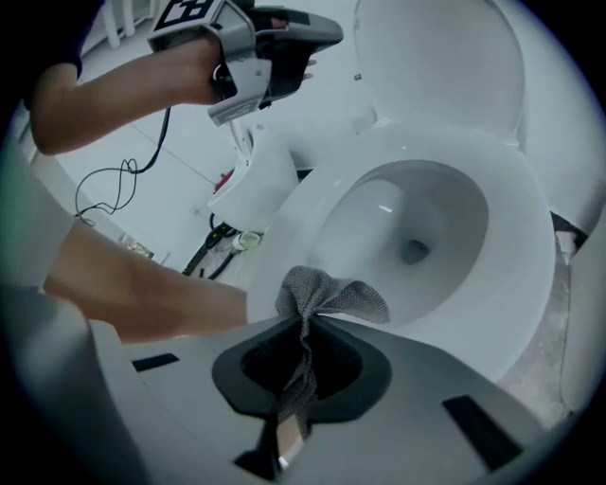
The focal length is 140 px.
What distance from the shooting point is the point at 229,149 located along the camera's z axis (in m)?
1.184

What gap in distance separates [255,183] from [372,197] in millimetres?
696

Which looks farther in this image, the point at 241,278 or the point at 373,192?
the point at 241,278

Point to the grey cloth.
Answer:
[326,290]

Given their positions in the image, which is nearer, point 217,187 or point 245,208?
point 245,208

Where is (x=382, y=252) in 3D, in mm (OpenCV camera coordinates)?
(208, 24, 365)

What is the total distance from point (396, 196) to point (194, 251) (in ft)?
5.955

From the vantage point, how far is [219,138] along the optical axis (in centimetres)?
108.7

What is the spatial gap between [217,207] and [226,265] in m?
0.494

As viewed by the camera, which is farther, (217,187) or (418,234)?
(217,187)

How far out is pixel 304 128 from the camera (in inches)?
33.18

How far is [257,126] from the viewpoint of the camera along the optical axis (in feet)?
2.231

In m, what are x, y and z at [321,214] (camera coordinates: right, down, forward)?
(0.025, -0.046, 0.226)

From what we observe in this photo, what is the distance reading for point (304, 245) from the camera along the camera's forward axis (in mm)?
203

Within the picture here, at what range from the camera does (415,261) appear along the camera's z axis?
0.337m

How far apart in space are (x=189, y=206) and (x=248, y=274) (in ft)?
3.379

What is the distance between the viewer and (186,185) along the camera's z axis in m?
1.102

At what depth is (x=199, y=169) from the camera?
1.117 metres
